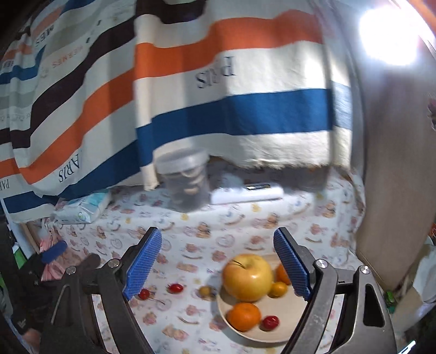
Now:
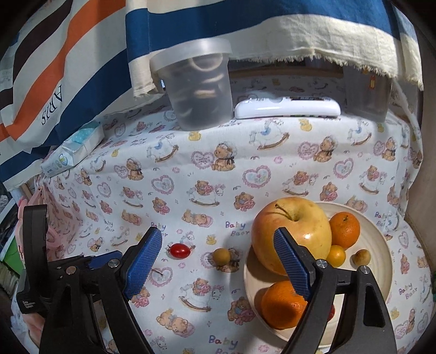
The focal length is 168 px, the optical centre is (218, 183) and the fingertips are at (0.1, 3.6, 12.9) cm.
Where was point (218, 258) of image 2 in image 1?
[202, 292]
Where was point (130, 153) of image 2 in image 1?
[140, 222]
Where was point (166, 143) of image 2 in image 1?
[166, 220]
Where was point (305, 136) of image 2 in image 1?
[256, 215]
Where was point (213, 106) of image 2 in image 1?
[196, 198]
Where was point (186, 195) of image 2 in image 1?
[180, 252]
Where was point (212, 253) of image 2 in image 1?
[198, 289]
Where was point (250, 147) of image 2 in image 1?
[220, 223]
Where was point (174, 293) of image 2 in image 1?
[174, 315]
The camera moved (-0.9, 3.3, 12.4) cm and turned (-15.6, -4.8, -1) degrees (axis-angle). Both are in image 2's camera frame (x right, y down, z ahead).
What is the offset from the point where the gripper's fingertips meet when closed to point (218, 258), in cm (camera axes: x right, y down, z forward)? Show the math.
Match in image 1: (202, 292)
Lens distortion: too large to triangulate
Depth ≈ 19.2 cm
Right of the camera ≈ 0.1 cm
Down from the camera ≈ 9.2 cm
From the fingertips = (right, down, depth) - fingertips = (0.1, 9.2, 19.2) - (0.1, 3.6, 12.9) = (0.0, 5.6, 6.3) cm
Would the fingertips close on that exact spot? no
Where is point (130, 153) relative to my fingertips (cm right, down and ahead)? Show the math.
Match in image 1: (140, 222)
Lens distortion: large, but it has little effect on this depth
Without the rotation = (140, 222) rotated by (15.6, 4.8, 1) degrees = (158, 174)
Shift in x = 158 - 130 = 28 px
Pixels from centre = 158 - 218 = -60 px
Depth = (focal length · move right - pixels from centre · move ahead) / shift = (168 · (-0.9) - (-60) · 12.4) / 28 = (-151.2 - (-744)) / 28 = 592.8 / 28 = 21.2 cm
Right of the camera ≈ -12.5 cm
Down from the camera ≈ -4.3 cm
From the fingertips = (right, down, depth) - fingertips = (-12.5, -4.3, 21.2) - (0.1, 3.6, 12.9) = (-12.6, -7.9, 8.3) cm
Would the fingertips close on that exact spot? no
